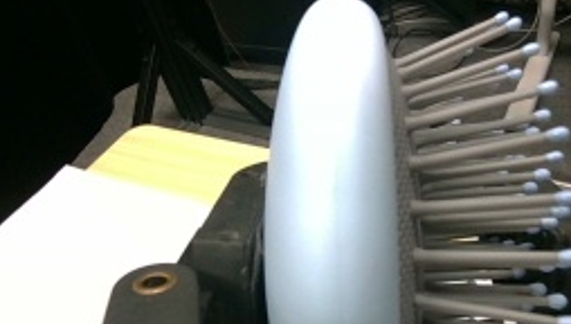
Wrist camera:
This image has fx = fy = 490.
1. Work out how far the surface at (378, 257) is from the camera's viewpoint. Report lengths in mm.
61 millimeters
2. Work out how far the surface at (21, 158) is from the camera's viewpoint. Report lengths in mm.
1315 millimeters
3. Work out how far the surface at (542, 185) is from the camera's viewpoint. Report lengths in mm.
78 millimeters
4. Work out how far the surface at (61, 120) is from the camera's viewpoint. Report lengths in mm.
1405 millimeters
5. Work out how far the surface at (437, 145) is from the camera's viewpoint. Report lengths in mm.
83 millimeters
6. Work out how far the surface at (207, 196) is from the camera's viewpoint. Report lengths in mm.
482 millimeters
